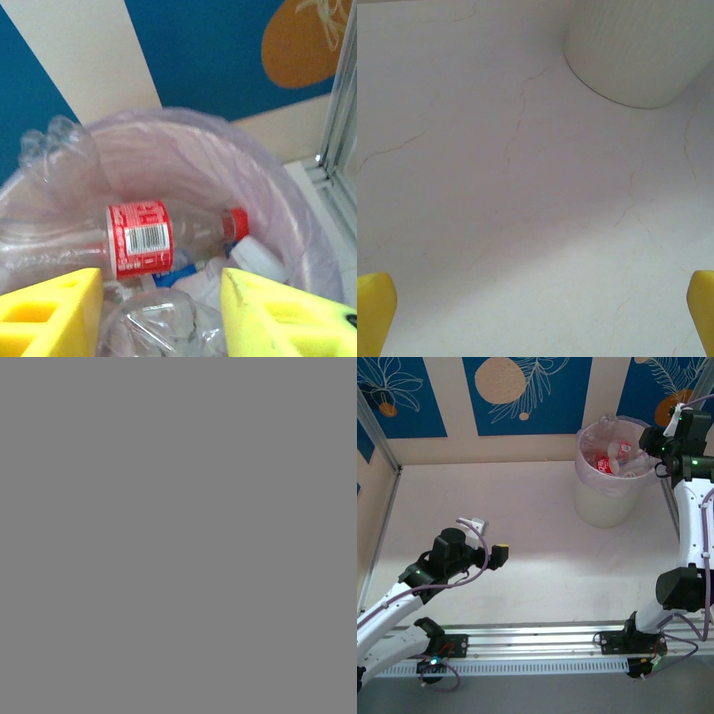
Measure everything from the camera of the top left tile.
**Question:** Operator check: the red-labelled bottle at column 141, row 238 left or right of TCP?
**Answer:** left

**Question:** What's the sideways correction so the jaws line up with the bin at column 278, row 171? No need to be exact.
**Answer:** right by 3 in

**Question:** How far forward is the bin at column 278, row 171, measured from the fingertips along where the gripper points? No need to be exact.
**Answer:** 4 in

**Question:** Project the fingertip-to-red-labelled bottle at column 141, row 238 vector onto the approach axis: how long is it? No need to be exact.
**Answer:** 4 in

